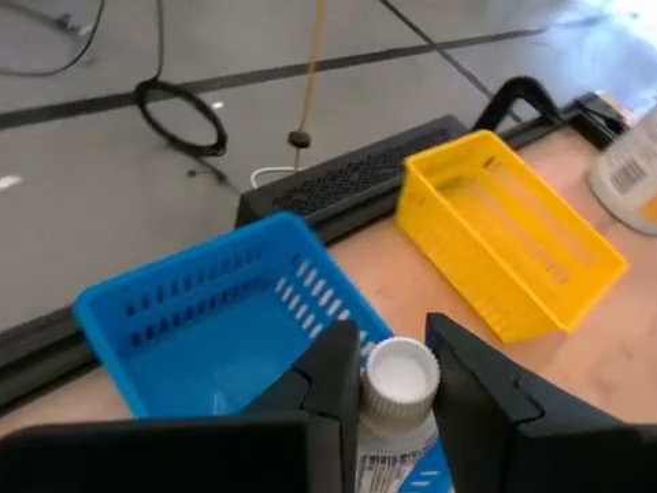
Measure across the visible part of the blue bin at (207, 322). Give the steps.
Real size ≈ 11.0 cm
Edge pixels: (111, 375), (337, 264)
Apparent size = sqrt((337 - 111)^2 + (375 - 264)^2) = 252 px
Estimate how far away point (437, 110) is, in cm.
218.0
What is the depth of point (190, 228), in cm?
127.4
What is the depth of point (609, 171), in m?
0.471
